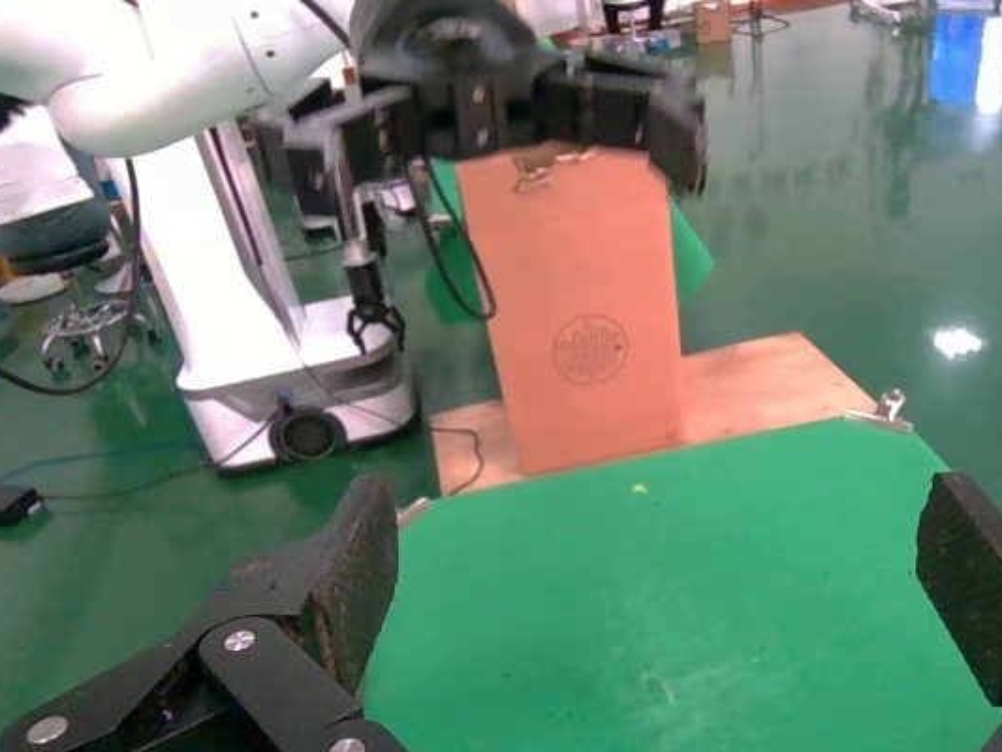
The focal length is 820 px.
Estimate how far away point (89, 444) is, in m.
2.28
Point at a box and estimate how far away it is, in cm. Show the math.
Location: (568, 230)
Edge pixels: (491, 319), (675, 284)
Size in the image = sqrt((675 - 491)**2 + (319 - 284)**2) = 187 px
Actual size ~ 34.2 cm
Distance from the camera = focal length * actual size / size in the image = 820 * 34.2 / 187 = 150.0 cm
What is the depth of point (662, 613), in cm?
67.0
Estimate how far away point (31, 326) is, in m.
3.01
